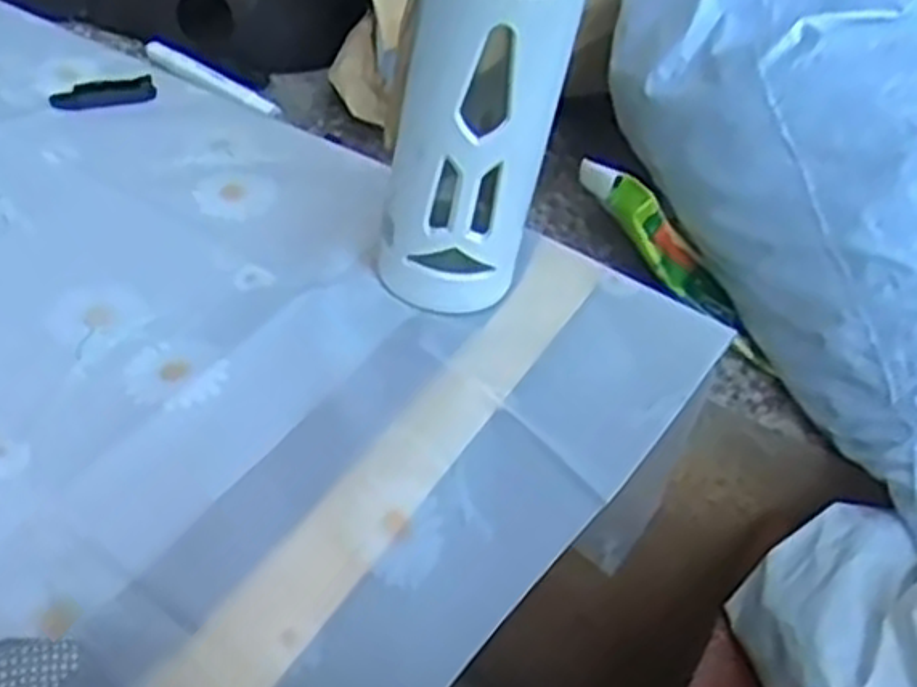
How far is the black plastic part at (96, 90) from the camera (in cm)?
64.2
